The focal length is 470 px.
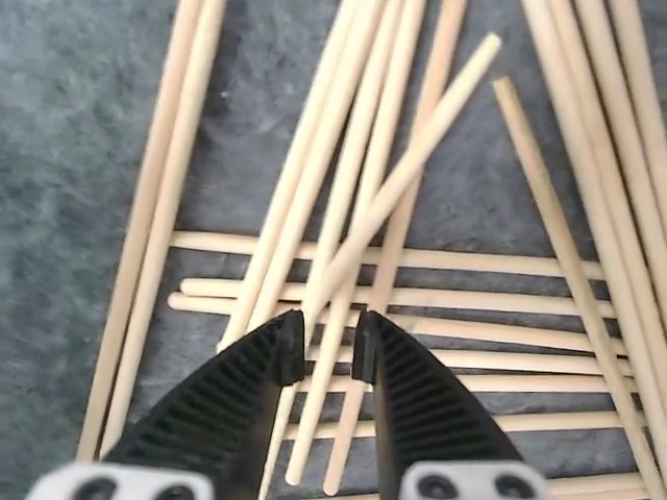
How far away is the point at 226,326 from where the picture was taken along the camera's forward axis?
0.172 meters

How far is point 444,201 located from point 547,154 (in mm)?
34

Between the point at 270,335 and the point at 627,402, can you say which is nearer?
the point at 270,335

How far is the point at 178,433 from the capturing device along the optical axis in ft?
0.286

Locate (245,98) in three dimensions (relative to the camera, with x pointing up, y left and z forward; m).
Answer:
(0.045, 0.025, 0.145)

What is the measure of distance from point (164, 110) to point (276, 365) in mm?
82

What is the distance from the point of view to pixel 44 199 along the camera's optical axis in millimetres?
156

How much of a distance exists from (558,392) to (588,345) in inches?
0.86

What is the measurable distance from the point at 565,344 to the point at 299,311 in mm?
101

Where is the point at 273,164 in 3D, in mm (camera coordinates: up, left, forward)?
(26, 18, 153)

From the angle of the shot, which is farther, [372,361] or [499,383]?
[499,383]

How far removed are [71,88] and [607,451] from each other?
9.13 inches

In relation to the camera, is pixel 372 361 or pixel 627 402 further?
pixel 627 402

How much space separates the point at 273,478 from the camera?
195 mm

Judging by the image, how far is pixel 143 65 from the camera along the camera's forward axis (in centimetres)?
14.2

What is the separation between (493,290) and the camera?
0.536 ft

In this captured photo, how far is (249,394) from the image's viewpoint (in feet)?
0.325

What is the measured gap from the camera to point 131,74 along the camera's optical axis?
0.143m

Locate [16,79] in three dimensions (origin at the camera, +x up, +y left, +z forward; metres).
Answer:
(0.050, 0.095, 0.144)

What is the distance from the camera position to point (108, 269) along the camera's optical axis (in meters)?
0.164

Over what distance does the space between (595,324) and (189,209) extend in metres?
0.145
